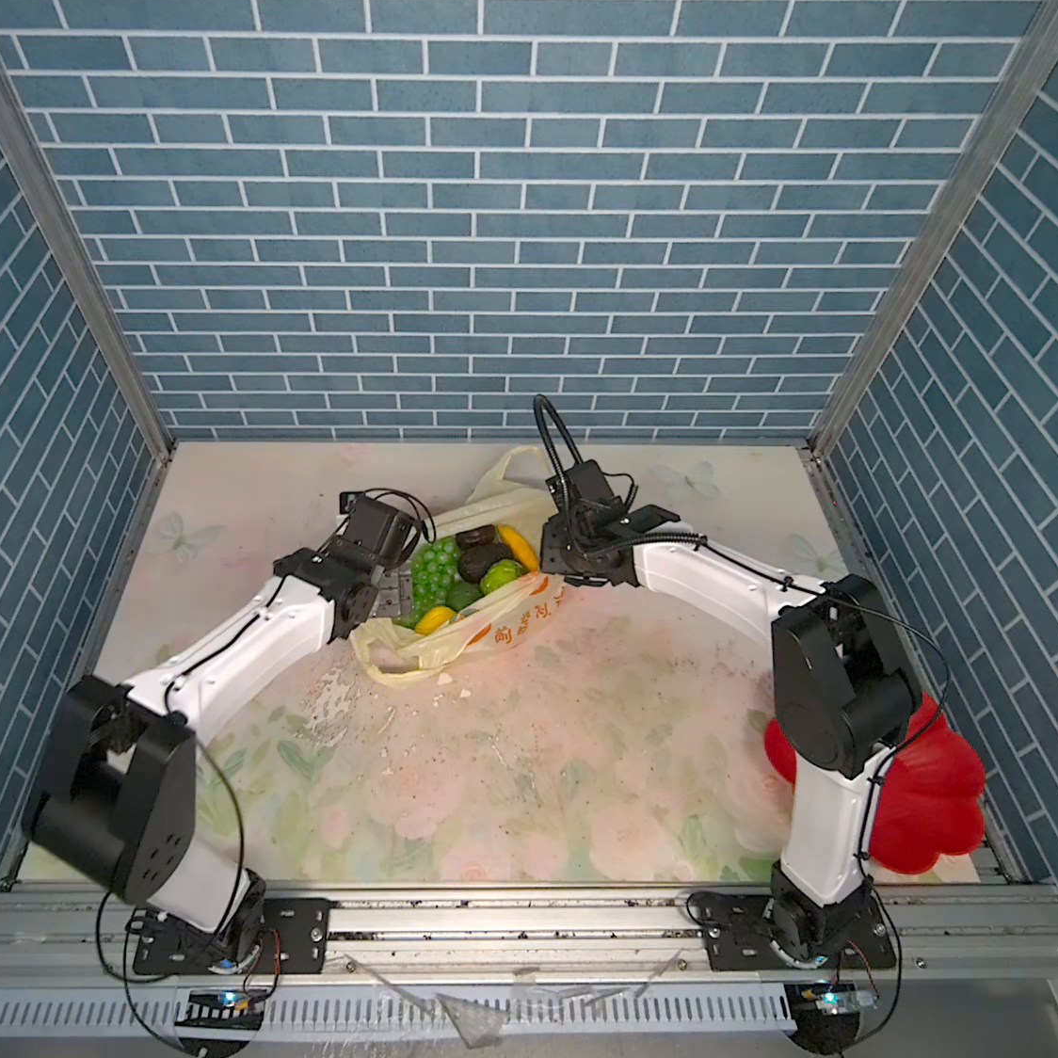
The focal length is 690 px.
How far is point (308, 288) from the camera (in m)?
1.036
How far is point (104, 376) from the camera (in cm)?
110.0
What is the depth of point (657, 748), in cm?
89.2
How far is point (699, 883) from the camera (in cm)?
79.8
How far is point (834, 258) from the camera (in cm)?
100.4
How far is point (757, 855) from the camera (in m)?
0.813
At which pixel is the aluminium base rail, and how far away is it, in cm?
(449, 967), 74.5 cm
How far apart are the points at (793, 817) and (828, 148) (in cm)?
79.7
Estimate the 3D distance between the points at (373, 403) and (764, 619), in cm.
80.9
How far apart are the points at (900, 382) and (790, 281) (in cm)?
23.7
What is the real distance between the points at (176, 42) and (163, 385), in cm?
54.0
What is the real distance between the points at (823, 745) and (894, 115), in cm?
78.5
